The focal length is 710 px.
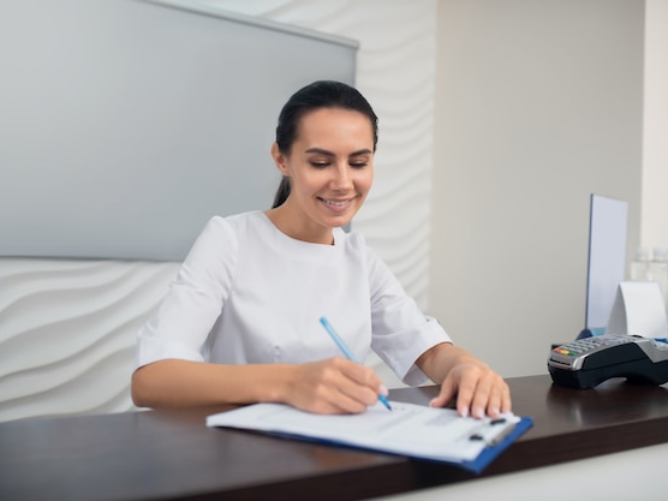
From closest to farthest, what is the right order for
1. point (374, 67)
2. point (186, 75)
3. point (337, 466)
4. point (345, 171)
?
point (337, 466), point (345, 171), point (186, 75), point (374, 67)

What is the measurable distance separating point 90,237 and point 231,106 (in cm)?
81

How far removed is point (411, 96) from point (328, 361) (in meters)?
2.79

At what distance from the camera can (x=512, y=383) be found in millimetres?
1410

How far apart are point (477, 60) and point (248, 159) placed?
4.22 feet

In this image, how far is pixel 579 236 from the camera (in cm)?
301

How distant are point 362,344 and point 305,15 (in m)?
2.11

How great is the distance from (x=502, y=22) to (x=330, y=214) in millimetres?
2311

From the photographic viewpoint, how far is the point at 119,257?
275 cm

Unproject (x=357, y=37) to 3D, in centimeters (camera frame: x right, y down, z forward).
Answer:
(11, -102, 341)

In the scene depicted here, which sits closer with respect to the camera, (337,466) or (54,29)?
(337,466)

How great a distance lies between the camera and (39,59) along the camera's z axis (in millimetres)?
2572

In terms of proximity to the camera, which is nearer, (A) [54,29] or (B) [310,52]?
(A) [54,29]

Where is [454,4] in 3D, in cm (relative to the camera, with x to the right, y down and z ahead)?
(62, -126, 362)

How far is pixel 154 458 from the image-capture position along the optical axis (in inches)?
30.4

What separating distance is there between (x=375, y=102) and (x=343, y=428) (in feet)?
9.05

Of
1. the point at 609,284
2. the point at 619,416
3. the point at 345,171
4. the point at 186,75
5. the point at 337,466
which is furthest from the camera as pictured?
the point at 186,75

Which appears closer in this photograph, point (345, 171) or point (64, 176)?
point (345, 171)

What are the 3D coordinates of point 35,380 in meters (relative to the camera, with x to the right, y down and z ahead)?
(-1.09, 0.47, 2.59)

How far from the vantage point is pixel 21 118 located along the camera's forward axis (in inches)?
99.9

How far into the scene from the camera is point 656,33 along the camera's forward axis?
2.87m

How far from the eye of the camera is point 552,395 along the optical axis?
4.16 ft

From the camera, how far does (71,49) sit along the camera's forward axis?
263 centimetres
